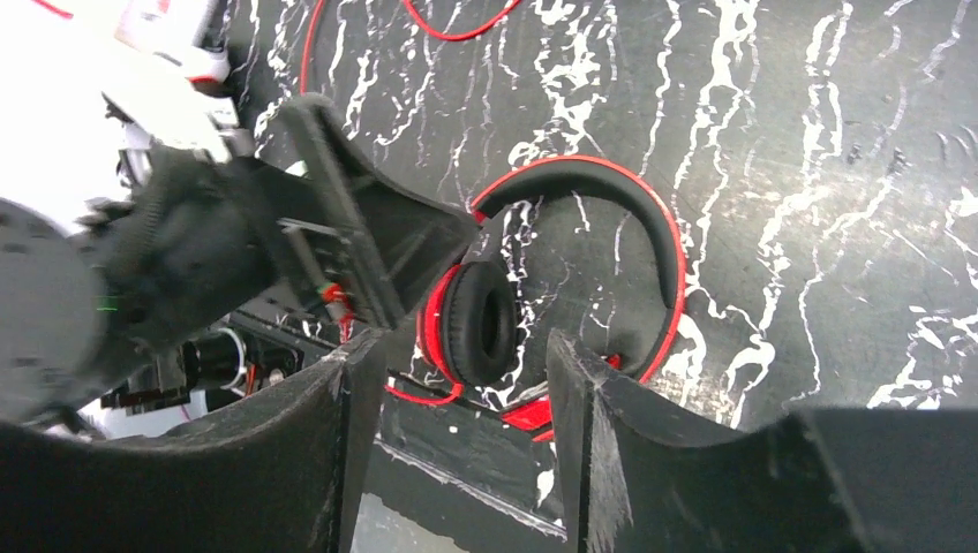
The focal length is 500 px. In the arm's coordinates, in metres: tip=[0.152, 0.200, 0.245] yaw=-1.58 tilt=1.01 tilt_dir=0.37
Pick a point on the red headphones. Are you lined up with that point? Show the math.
Red headphones: at (466, 316)
Going straight down, the gripper lands at: (644, 315)
Offset right in the picture ≈ -0.093 m
Offset up in the picture ≈ 0.001 m
Picture right, in the arm's axes = (cos(yaw), sin(yaw)) = (cos(-1.58), sin(-1.58)) = (-0.009, -1.000)
Picture up, in the arm's axes = (-sin(yaw), cos(yaw)) = (1.000, -0.009)
Move = offset right * picture right + offset up * picture up = -0.093 * (-0.009, -1.000) + 0.001 * (1.000, -0.009) = (0.002, 0.093) m
New position = tip + move = (0.152, 0.200) + (0.002, 0.093) = (0.154, 0.293) m
Distance to move = sqrt(0.002^2 + 0.093^2) = 0.093 m
Lined up (within 0.02 m)? 0.093 >= 0.02, so no
